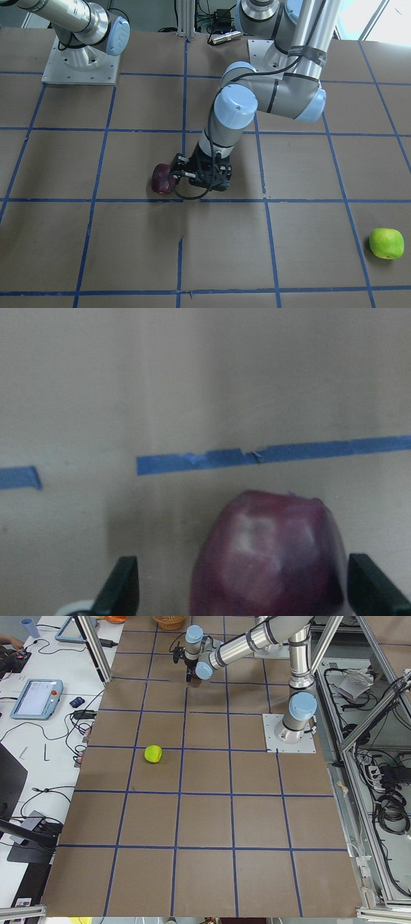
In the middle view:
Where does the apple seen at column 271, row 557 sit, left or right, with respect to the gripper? It's right for the apple seen at column 271, row 557.
